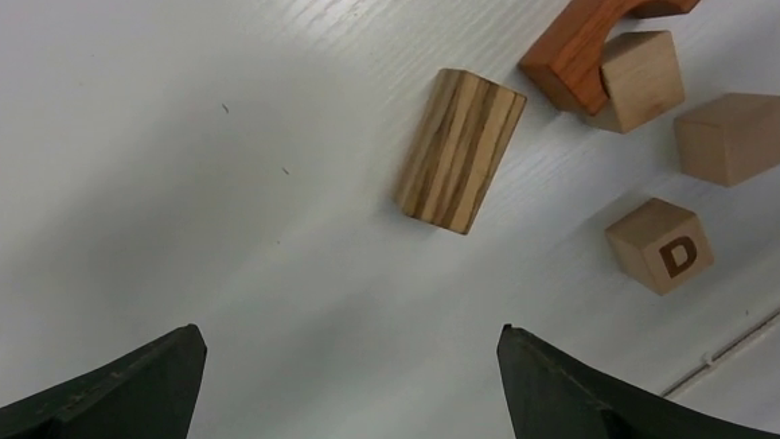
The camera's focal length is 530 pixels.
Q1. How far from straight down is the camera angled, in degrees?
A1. 19

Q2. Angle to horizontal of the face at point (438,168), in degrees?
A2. 1

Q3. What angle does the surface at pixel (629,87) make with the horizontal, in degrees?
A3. 1

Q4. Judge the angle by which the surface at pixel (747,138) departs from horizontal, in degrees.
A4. 0

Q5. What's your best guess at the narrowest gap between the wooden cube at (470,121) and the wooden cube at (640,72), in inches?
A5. 1.2

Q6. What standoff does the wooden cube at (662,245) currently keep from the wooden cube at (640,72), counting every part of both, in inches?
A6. 1.9

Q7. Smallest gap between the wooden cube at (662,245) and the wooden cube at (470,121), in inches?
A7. 3.1

